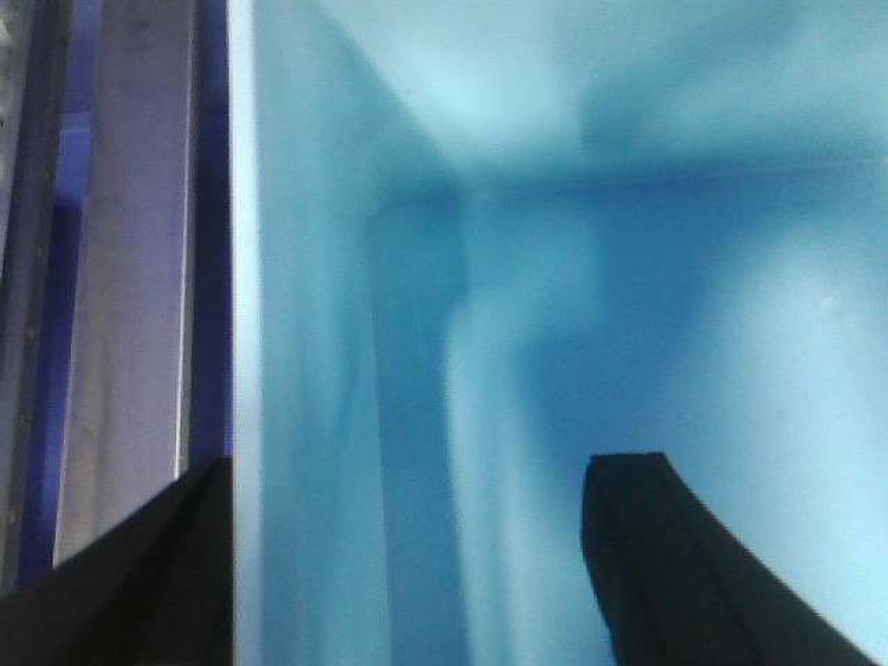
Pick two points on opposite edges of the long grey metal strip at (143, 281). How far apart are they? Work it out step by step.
Actual size ≈ 3.4 cm
Edges: (78, 276), (189, 285)
Size in pixels = √((189 - 78)² + (285 - 276)²) = 111 px
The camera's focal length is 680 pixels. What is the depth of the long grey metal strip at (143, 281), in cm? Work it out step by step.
Distance = focal length × actual size / size in pixels = 680 × 3.4 / 111 = 20.8 cm
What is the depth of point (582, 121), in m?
0.180
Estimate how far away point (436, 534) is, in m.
0.190
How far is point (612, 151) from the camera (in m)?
0.193
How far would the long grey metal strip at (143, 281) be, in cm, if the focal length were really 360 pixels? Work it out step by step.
Distance = focal length × actual size / size in pixels = 360 × 3.4 / 111 = 11.0 cm
